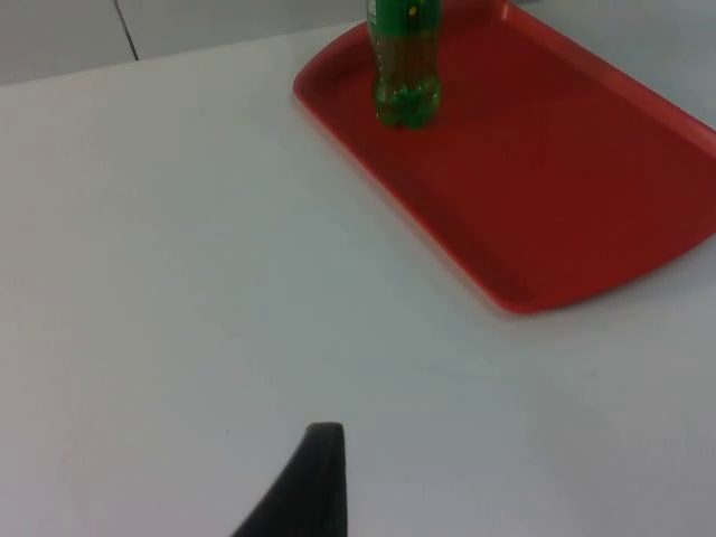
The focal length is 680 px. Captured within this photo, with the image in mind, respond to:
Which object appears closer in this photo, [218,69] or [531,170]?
[531,170]

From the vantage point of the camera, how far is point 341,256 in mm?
527

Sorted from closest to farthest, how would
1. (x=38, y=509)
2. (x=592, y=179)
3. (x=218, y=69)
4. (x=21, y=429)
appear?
(x=38, y=509)
(x=21, y=429)
(x=592, y=179)
(x=218, y=69)

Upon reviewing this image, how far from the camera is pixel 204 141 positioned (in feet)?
2.053

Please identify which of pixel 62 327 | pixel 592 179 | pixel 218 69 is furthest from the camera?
pixel 218 69

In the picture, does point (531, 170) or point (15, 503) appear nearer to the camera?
point (15, 503)

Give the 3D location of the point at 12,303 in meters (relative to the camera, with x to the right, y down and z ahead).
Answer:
(-0.261, 0.017, 0.517)

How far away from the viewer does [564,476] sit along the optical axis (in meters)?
0.408

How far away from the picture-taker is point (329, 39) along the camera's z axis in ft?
2.367

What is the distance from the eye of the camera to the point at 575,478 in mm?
407

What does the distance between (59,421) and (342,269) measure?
0.219 metres

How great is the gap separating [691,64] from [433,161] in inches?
10.92

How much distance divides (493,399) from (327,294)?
143mm

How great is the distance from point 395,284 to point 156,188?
23.2 cm

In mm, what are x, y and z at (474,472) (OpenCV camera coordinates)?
(67, 115, 412)

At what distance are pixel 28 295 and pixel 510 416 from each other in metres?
0.363

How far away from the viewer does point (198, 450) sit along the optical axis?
432 millimetres

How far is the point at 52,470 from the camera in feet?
1.409

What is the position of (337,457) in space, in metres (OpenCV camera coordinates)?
(-0.004, 0.026, 0.103)

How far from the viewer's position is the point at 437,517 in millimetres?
397

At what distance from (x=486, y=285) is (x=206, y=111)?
0.333m

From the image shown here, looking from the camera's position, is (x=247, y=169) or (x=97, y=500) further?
(x=247, y=169)

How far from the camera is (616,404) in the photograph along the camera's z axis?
0.435 meters
